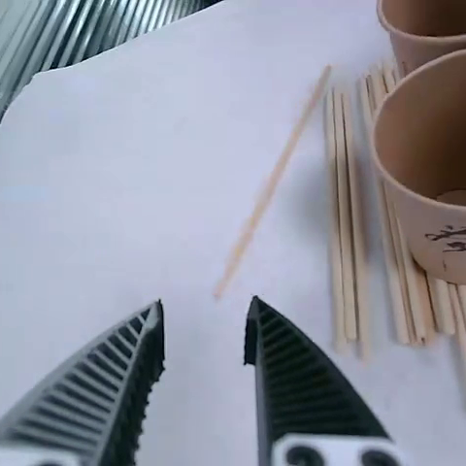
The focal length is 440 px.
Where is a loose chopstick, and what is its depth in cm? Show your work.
Pixel: (271, 184)
Opposite edges: (215, 298), (329, 66)
Span in the image = √((329 - 215)² + (298 - 66)²) = 258 px
Real span ≈ 18.8 cm
Depth = focal length · real span / span in the image = 440 · 18.8 / 258 = 32.1 cm
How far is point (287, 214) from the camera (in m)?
0.290
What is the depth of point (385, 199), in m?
0.261
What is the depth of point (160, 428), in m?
0.265
